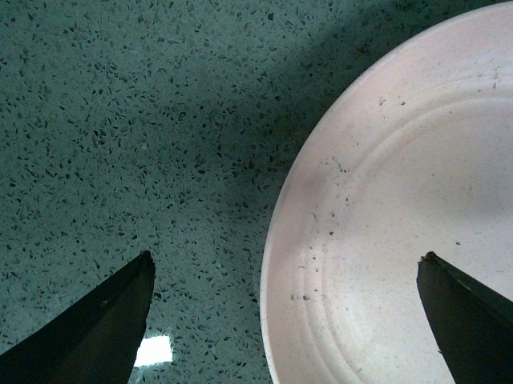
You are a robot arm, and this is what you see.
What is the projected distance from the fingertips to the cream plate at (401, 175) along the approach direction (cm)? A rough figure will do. That'd be 5 centimetres.
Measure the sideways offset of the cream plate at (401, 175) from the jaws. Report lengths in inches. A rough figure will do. Approximately 2 inches right.
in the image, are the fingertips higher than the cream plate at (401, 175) No.
